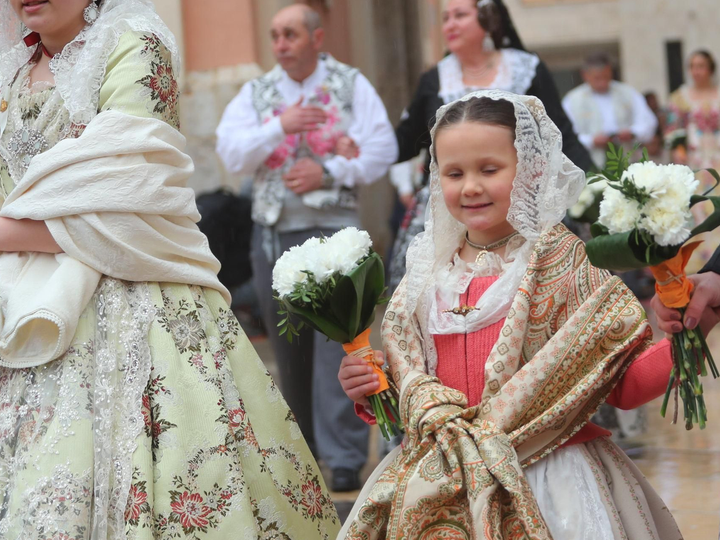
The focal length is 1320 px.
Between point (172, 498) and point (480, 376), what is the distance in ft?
2.62

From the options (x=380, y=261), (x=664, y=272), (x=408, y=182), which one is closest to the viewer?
(x=664, y=272)

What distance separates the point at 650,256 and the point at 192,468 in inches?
48.5

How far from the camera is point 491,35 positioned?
582cm

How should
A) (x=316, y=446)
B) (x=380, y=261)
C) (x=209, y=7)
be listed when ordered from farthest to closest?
(x=209, y=7) → (x=316, y=446) → (x=380, y=261)

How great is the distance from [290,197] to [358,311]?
2852 mm

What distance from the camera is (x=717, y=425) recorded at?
6.55 m

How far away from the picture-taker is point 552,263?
3266mm

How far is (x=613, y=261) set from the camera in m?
2.76

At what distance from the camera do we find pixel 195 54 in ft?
30.3

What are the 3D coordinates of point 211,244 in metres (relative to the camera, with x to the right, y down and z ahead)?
(-0.95, -0.16, 8.57)

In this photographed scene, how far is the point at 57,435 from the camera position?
10.5 feet

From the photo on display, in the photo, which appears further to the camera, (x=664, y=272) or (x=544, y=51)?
(x=544, y=51)

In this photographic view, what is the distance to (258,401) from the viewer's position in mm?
3448

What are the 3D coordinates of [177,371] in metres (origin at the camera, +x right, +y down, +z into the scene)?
(-0.45, 0.25, 3.30)

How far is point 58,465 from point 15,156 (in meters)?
0.82

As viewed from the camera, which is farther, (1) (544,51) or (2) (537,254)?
(1) (544,51)

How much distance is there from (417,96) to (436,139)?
8.21 ft

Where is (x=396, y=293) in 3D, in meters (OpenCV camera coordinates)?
(0.10, 0.06, 3.47)

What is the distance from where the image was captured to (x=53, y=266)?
3342 mm

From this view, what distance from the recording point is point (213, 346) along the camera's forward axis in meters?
3.41

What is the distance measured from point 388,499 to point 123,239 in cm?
91

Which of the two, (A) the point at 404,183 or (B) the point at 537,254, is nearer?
(B) the point at 537,254
